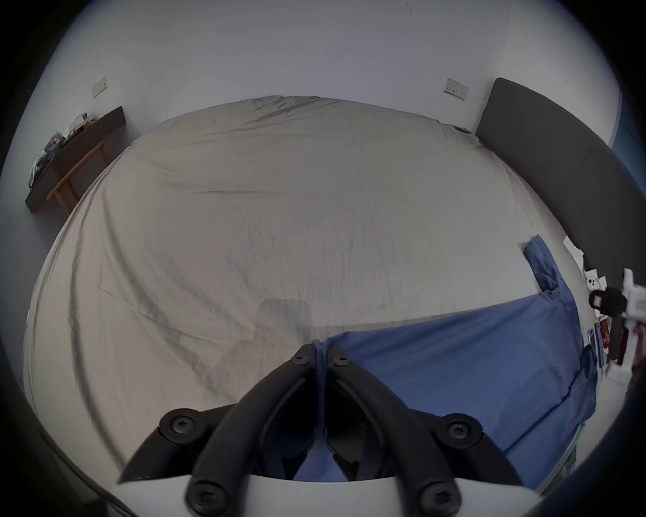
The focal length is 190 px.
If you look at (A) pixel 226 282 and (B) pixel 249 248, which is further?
(B) pixel 249 248

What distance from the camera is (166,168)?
0.331 metres

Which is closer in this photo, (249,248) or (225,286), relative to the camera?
(225,286)

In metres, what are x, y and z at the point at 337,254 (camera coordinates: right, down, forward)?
(0.016, -0.005, 0.220)

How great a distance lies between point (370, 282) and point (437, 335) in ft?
0.304

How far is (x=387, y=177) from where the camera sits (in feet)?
1.086

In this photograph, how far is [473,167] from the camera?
46.3 cm

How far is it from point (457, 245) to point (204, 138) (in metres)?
0.662

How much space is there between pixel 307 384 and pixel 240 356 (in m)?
0.105

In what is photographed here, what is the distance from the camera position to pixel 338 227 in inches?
9.63

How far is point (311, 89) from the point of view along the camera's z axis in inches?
29.23

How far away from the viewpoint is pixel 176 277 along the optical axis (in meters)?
0.185

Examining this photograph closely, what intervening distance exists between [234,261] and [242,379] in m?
0.124

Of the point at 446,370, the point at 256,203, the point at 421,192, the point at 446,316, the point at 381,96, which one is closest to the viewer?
the point at 446,370

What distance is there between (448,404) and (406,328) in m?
0.094

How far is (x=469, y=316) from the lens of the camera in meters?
0.178

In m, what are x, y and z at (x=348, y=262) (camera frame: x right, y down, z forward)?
(0.029, 0.004, 0.215)

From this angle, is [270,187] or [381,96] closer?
[270,187]

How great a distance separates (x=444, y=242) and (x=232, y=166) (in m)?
0.392

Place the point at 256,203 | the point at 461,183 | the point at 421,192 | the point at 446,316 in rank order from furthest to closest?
the point at 461,183, the point at 421,192, the point at 256,203, the point at 446,316

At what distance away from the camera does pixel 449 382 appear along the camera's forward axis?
140mm

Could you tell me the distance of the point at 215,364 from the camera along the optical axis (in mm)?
141

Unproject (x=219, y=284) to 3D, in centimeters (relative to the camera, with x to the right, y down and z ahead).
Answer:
(-11.1, 2.7, 18.7)
